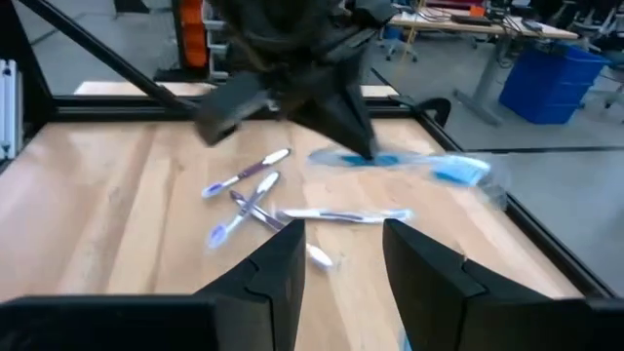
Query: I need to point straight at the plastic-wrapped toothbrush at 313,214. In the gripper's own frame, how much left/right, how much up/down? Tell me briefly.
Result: You'd move 1.2 cm left and 14.6 cm down.
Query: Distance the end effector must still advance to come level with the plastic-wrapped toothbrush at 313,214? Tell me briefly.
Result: Around 29.4 cm forward.
